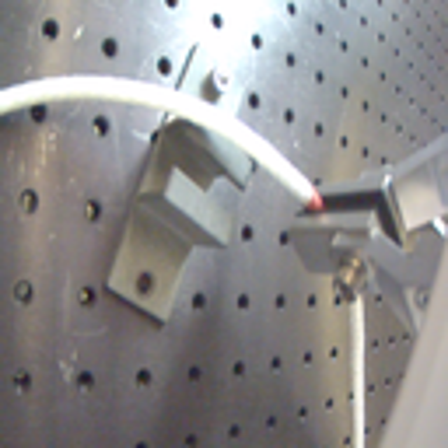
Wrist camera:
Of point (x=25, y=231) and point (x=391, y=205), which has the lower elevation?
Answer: point (x=25, y=231)
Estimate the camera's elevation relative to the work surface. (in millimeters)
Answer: 129
